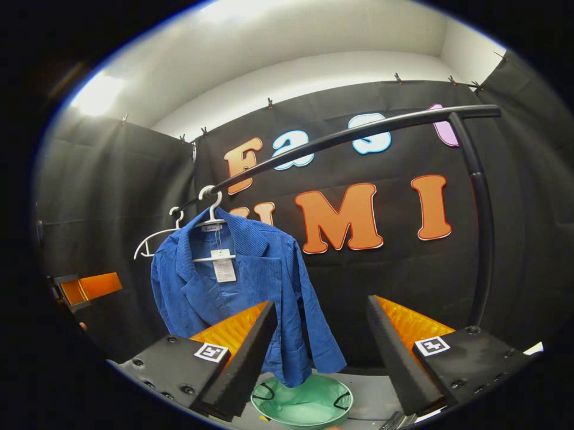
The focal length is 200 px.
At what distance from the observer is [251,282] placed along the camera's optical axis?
41.8 cm

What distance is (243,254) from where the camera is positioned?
42.8 cm

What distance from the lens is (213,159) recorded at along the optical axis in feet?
3.549

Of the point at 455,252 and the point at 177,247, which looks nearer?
the point at 177,247

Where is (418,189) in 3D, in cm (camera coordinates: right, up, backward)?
(54.9, 13.1, -66.7)

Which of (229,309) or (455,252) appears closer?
(229,309)

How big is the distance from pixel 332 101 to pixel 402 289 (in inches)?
45.13

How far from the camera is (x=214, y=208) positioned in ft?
1.501

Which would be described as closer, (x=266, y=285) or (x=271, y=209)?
(x=266, y=285)

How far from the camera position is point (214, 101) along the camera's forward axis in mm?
1286

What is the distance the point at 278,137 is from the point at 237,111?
0.517 meters

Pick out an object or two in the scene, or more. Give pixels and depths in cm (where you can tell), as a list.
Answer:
- hamper (301, 401)
- jacket (243, 293): 45.7 cm

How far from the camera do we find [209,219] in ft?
1.520

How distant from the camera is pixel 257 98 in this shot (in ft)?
3.682

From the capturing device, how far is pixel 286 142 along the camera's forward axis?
950mm

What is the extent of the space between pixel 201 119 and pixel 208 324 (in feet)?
5.272

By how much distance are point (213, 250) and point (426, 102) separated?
4.050 feet

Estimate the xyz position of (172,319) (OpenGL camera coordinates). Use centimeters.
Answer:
(-36.5, -34.5, -42.3)
